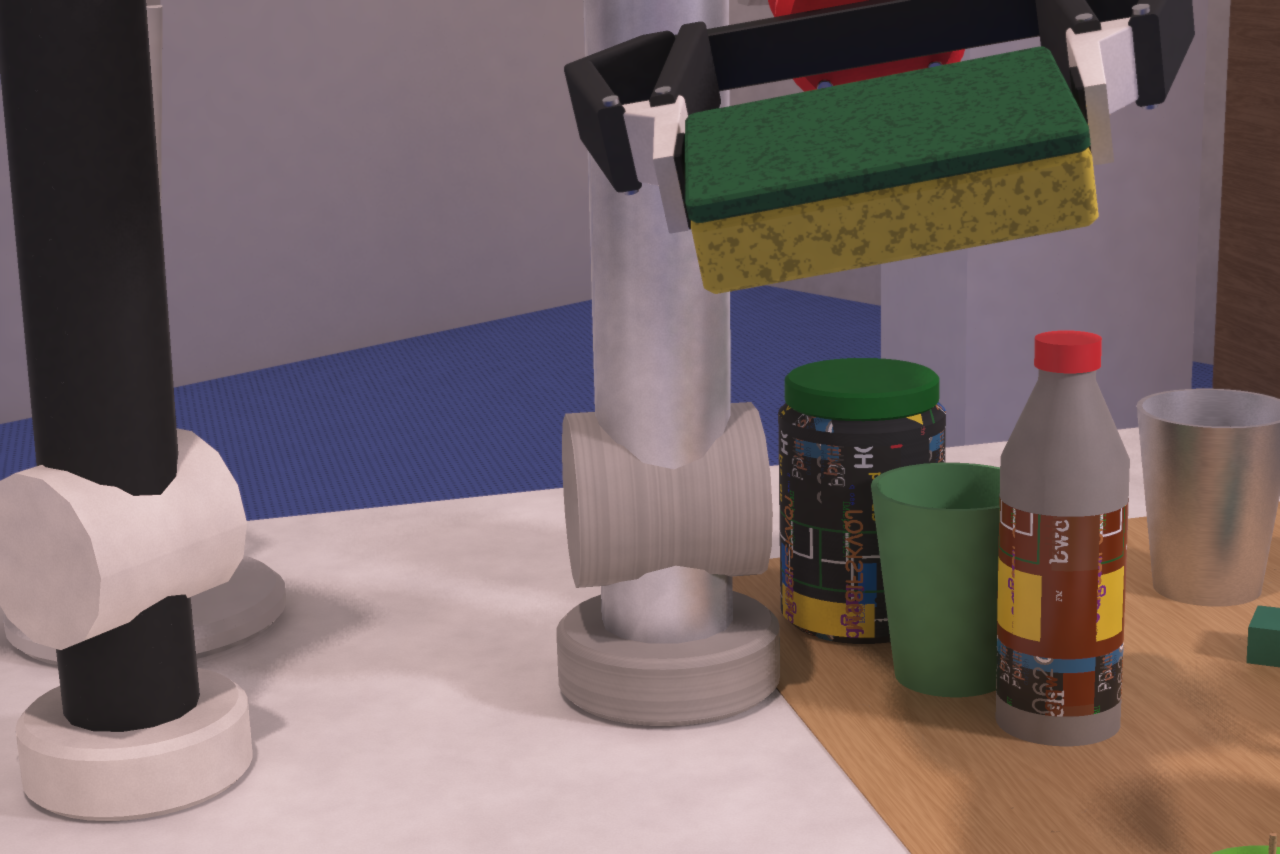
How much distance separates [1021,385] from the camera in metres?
3.509

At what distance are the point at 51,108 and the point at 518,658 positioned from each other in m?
0.393

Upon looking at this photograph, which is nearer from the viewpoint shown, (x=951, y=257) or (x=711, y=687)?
(x=711, y=687)

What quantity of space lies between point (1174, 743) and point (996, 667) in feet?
0.291

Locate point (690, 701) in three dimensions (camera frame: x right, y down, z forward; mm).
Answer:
(24, 132, 969)

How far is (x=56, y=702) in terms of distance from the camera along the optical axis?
94.0 centimetres

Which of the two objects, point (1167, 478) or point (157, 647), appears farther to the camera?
point (1167, 478)

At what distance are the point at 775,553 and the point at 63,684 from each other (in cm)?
46.2

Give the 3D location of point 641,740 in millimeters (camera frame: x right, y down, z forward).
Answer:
(1, 150, 964)

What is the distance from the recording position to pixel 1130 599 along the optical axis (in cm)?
112.3

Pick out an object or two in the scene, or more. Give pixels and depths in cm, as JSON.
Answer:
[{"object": "jar", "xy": [834, 478], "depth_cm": 104.4}]

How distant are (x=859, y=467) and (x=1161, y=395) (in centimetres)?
21.2

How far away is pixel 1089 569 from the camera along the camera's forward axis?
0.917m

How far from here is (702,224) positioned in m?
0.490

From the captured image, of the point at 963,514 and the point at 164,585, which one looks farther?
the point at 963,514

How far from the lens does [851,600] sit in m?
1.059

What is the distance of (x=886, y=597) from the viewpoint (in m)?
1.011

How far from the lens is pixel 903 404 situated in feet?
3.403
